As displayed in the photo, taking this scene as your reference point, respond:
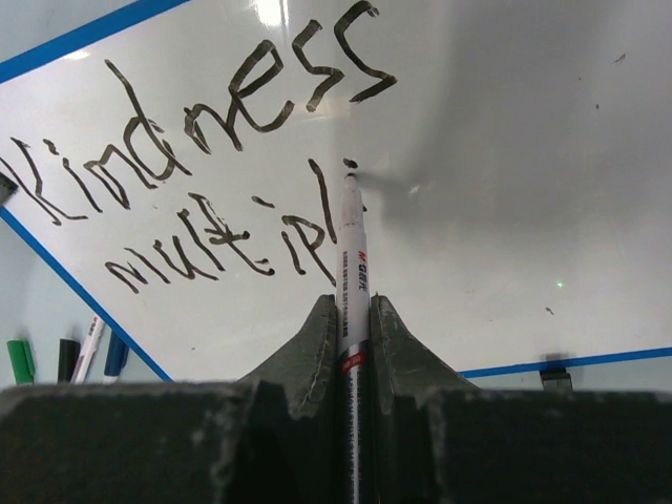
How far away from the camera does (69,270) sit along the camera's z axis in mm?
229

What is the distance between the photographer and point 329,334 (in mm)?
107

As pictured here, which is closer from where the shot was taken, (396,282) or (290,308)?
(396,282)

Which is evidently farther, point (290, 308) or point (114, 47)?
point (290, 308)

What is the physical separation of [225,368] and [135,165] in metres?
0.13

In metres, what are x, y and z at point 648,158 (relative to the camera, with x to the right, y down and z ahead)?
(0.105, -0.032, 0.145)

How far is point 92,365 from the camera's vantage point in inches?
14.25

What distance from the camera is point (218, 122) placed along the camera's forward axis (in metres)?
0.17

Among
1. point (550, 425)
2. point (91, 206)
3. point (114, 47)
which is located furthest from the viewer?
point (91, 206)

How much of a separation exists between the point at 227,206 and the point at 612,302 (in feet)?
0.55

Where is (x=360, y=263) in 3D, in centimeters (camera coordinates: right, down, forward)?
(0.7, 0.3, 13.4)

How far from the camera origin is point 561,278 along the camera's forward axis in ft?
0.60

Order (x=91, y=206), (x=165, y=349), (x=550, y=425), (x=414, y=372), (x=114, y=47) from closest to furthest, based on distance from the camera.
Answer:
(x=550, y=425)
(x=414, y=372)
(x=114, y=47)
(x=91, y=206)
(x=165, y=349)

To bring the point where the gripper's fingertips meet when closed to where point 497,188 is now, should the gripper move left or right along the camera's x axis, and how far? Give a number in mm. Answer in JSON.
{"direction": "right", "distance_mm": 52}

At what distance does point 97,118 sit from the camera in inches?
6.77

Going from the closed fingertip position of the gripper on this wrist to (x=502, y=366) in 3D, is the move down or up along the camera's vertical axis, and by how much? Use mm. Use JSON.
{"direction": "down", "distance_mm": 40}

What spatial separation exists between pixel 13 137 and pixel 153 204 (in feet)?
0.19

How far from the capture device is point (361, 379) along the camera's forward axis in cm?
10.3

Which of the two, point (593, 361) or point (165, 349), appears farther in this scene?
point (165, 349)

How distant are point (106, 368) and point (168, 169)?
23.1 centimetres

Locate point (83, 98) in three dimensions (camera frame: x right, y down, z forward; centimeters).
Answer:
(-9.2, -5.6, 16.8)

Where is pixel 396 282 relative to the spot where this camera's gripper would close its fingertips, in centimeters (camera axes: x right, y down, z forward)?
(2.0, -0.4, 5.1)

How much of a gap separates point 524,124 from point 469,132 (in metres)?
0.02

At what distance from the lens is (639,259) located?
171 mm

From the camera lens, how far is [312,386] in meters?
0.08

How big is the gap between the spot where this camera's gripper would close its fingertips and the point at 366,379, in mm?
47

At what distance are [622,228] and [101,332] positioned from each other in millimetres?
363
